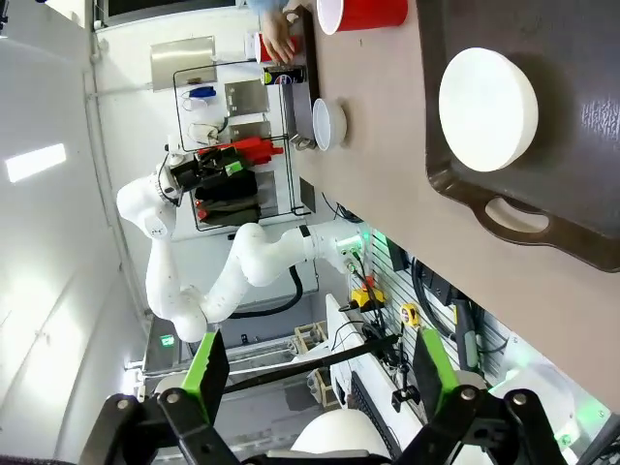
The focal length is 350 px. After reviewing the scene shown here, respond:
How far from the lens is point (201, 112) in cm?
353.2

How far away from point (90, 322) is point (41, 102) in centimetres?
195.3

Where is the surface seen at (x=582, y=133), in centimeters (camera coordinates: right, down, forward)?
(22.0, -8.8, 21.9)

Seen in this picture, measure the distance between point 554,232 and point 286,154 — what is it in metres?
4.049

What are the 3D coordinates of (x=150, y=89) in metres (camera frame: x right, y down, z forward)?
(-1.741, -1.596, 3.217)

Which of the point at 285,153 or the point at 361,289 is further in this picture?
the point at 285,153

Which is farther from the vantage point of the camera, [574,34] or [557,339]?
[557,339]

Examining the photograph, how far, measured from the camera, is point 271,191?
429.4 centimetres

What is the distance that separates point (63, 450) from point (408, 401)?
2451mm

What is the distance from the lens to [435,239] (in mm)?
486

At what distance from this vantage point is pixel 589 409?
0.346m

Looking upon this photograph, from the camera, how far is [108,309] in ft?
10.324

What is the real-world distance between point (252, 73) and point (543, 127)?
12.460 ft

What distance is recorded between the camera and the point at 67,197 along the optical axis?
2495 millimetres

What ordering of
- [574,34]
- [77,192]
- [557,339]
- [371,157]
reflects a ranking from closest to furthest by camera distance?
1. [574,34]
2. [557,339]
3. [371,157]
4. [77,192]

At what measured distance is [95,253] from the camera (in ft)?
9.869

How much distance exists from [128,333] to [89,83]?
2.811 metres

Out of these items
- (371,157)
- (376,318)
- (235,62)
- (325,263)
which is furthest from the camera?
(325,263)

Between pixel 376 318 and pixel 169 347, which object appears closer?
pixel 376 318

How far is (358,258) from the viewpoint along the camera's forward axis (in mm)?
1086

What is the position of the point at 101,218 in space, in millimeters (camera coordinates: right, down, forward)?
(-2249, -227, 3232)

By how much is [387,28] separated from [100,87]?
12.171ft

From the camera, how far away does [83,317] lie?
257.8 cm
